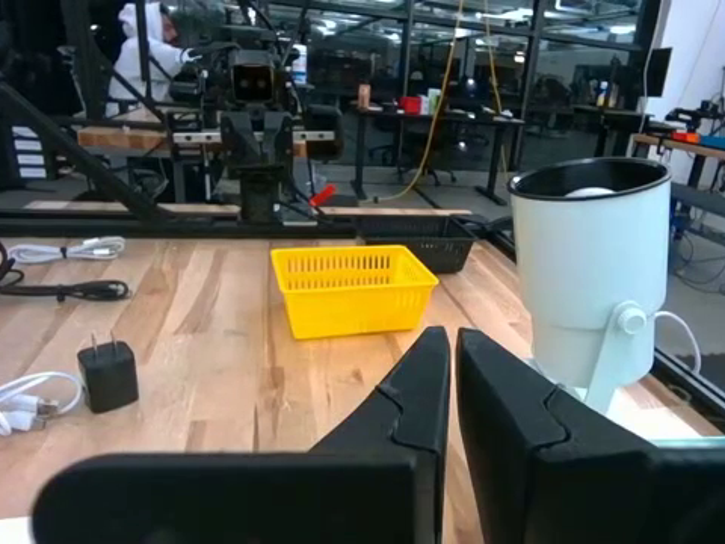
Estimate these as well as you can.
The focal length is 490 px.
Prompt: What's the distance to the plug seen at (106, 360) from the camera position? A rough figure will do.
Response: It's roughly 34 centimetres from the lens.

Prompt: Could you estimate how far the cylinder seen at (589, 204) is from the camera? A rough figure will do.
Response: Roughly 30 centimetres.

